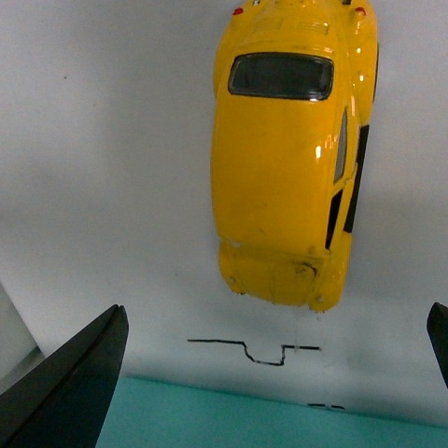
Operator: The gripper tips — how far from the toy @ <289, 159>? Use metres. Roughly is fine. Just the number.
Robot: 0.04
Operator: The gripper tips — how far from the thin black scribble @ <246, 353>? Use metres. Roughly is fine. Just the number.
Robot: 0.10
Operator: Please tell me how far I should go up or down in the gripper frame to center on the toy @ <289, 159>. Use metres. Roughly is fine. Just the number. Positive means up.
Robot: 0.04
